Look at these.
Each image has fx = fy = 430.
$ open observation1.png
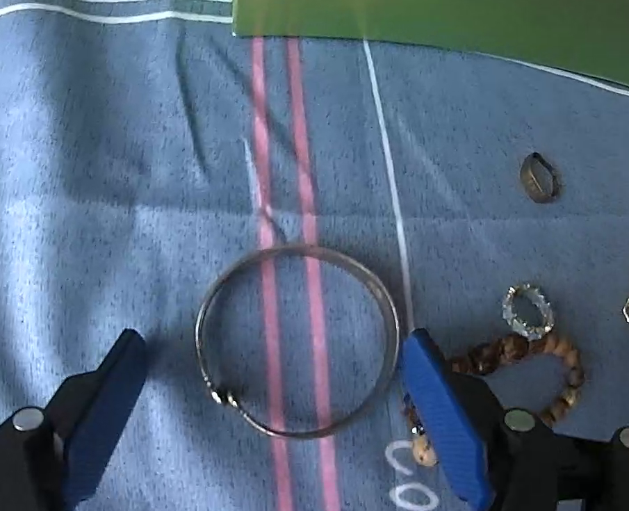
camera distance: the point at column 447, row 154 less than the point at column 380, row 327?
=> no
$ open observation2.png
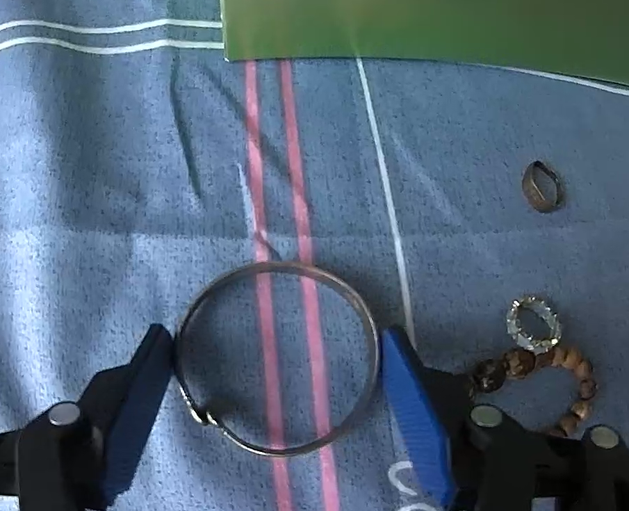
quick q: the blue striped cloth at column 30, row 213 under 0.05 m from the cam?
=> no
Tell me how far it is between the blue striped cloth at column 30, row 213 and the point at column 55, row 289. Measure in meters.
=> 0.031 m
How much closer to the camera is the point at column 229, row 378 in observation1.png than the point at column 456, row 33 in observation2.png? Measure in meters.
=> 0.030 m
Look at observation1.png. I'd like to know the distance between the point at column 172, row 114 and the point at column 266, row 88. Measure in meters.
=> 0.036 m
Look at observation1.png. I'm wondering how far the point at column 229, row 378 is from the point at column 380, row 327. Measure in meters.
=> 0.049 m
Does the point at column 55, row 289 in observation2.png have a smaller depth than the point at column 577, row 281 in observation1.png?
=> yes
